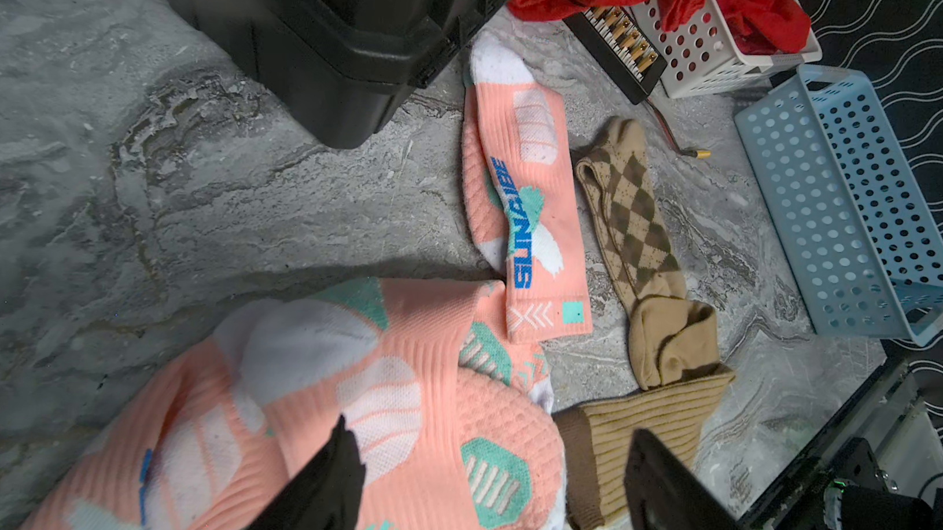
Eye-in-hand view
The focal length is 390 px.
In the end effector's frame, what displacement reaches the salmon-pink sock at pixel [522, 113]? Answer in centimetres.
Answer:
right by 2.0 centimetres, up by 3.0 centimetres, forward by 24.3 centimetres
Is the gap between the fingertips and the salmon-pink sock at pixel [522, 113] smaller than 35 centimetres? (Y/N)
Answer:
Y
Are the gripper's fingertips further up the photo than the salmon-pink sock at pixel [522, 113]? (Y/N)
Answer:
N
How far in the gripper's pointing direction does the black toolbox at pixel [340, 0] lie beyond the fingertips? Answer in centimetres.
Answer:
roughly 10.1 centimetres
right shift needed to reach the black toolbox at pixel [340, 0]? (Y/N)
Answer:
N
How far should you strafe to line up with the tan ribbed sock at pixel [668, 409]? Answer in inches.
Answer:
right by 5.3 inches
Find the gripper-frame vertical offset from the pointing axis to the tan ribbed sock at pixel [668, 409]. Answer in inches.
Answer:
down by 6.5 inches
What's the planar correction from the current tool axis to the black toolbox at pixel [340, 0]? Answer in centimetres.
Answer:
left by 5.7 centimetres, up by 9.5 centimetres
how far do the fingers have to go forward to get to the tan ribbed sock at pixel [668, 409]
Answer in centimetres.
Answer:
roughly 15.0 centimetres
